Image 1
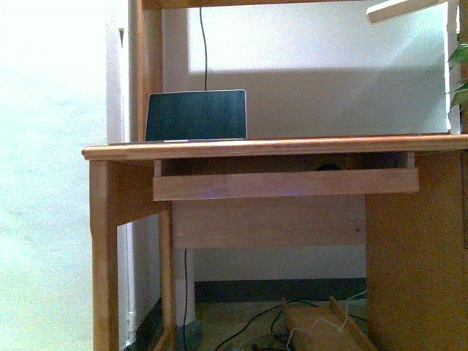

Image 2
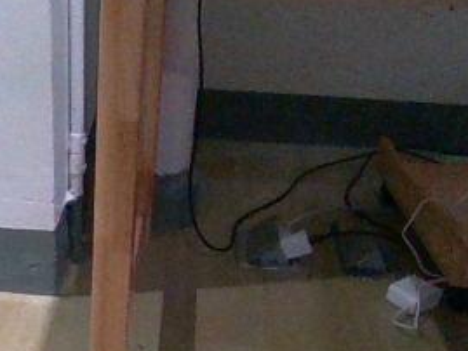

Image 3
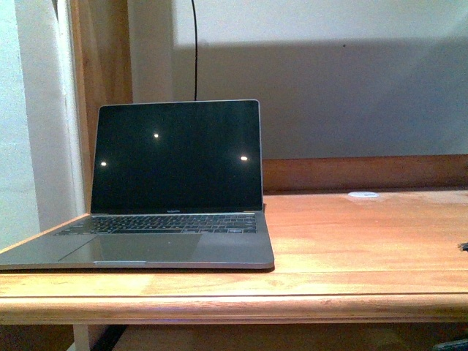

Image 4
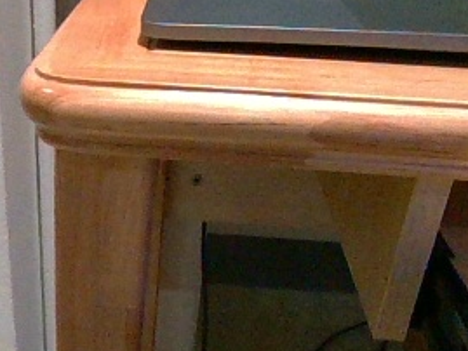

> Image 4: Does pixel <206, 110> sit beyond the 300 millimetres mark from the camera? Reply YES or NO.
NO.
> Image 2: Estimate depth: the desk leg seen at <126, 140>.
640 millimetres.
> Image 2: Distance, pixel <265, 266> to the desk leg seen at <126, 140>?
580 millimetres.
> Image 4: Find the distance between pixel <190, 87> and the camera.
257 millimetres.
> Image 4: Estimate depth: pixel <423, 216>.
292 millimetres.
